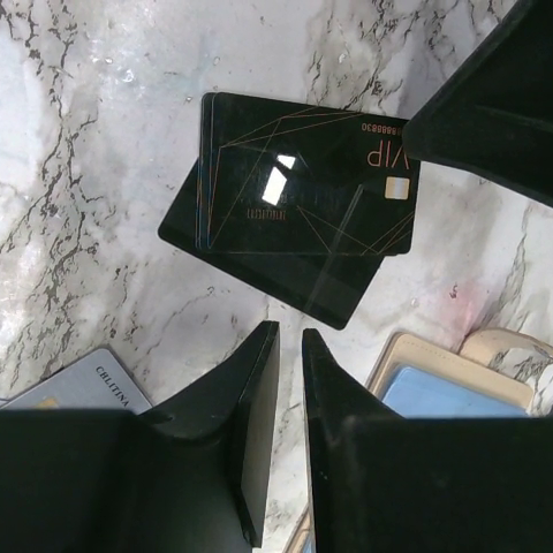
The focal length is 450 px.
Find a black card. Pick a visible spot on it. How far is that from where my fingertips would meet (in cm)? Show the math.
Where the fingertips would meet: at (286, 338), depth ≈ 14.9 cm
Black card: at (301, 179), depth ≈ 16.7 cm
Forward = object depth − fingertip depth = 16.7 − 14.9 = 1.8 cm
Right of the fingertips ≈ 0.5 cm
Down from the fingertips ≈ -5.7 cm
Distance = √(forward² + right² + down²) = √(1.8² + 0.5² + (-5.7)²) = 6.0 cm
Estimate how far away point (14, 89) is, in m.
0.129
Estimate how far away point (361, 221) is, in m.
0.181
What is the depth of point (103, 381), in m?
0.156
